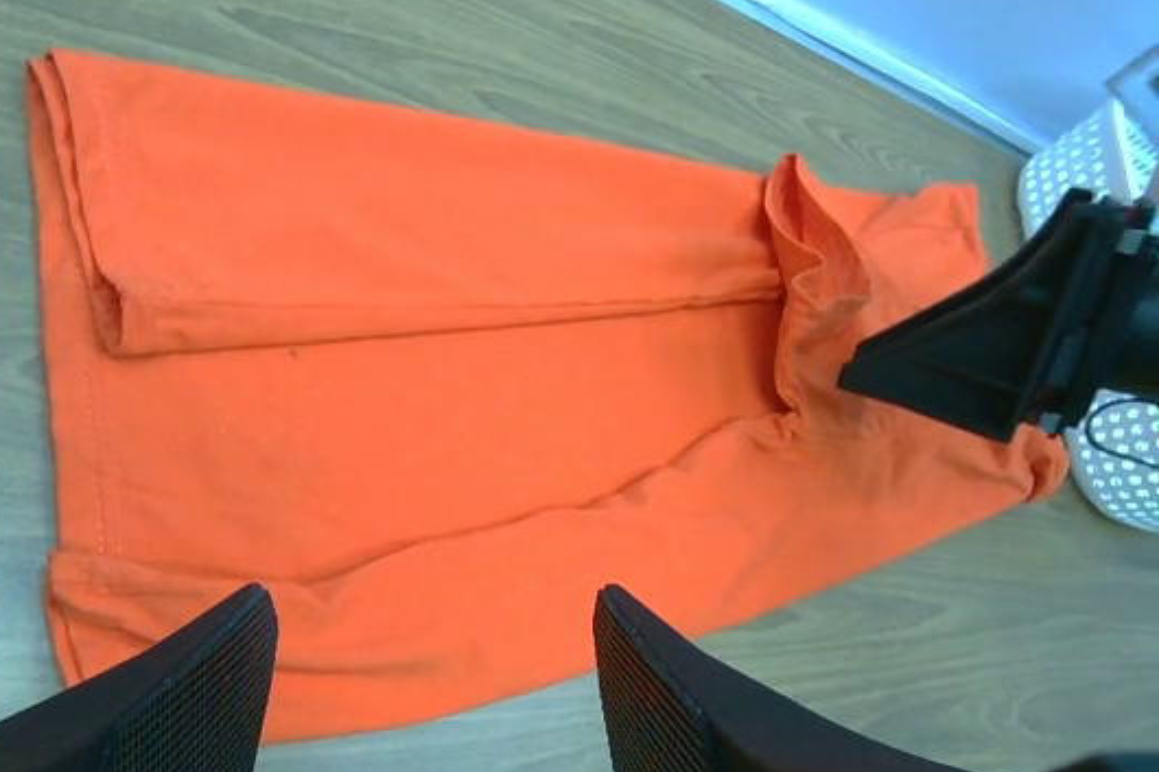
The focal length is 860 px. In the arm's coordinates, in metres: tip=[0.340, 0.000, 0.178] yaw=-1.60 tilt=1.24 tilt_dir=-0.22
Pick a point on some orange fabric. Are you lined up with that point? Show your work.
Orange fabric: pixel (427, 375)
Going straight down, the gripper lands at: (206, 672)
Error right in the image ≈ 0.079 m
Error up in the image ≈ 0.125 m
Image right, in the arm's axes = (cos(yaw), sin(yaw)) = (cos(-1.60), sin(-1.60)) = (-0.029, -1.000)
Image up, in the arm's axes = (-sin(yaw), cos(yaw)) = (1.000, -0.029)
Move = error right × image right + error up × image up = 0.079 × (-0.029, -1.000) + 0.125 × (1.000, -0.029) = (0.123, -0.083) m
Goal = tip + move = (0.340, 0.000) + (0.123, -0.083) = (0.463, -0.083) m
Distance to move = √(0.123² + (-0.083)²) = 0.148 m
Lined up (within 0.02 m)? 0.148 ≥ 0.02, so no
